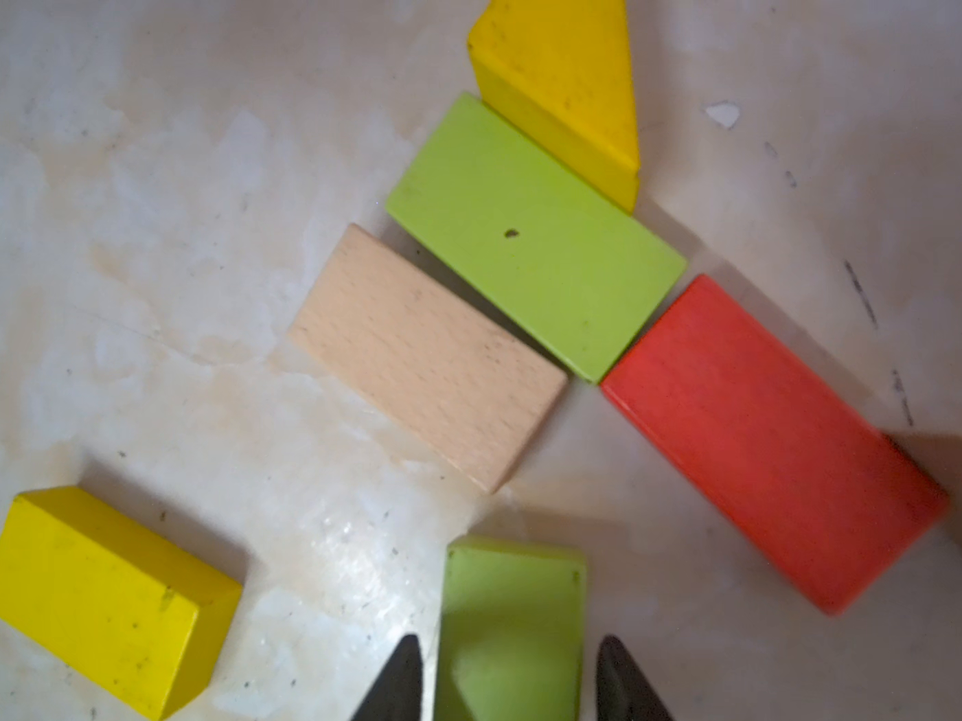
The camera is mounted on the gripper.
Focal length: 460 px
- Using column numbers that increase to the right, is the column of the red block at column 769, row 436 the smaller number compared with the yellow triangle?
- No.
- A gripper heading camera-left to come level with the red block at column 769, row 436 halts here. Which error is this, overshot or stopped short?
- Overshot.
- With y measured upward from the image's bottom edge, which of the lime green block at column 533, row 236 or the yellow triangle comes first when sorting by y ascending?
- The lime green block.
- In standard image coordinates, where y grows downward, which of the tan block at column 427, row 358 or the yellow triangle has the larger y value?
- The tan block.
